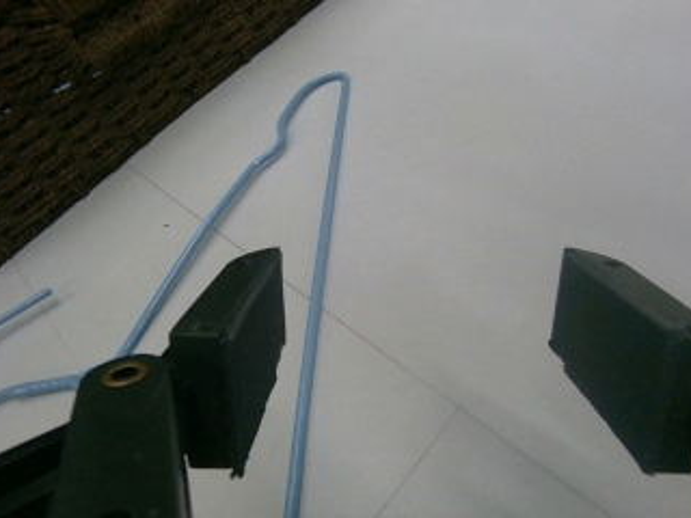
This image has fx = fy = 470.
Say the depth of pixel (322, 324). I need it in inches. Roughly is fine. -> 8 in
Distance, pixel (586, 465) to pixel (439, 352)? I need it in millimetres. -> 58 mm
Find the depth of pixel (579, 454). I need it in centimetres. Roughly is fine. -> 14 cm
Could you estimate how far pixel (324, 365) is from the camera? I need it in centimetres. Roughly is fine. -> 18 cm
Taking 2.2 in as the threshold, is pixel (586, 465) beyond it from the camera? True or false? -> true
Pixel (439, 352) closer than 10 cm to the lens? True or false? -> false
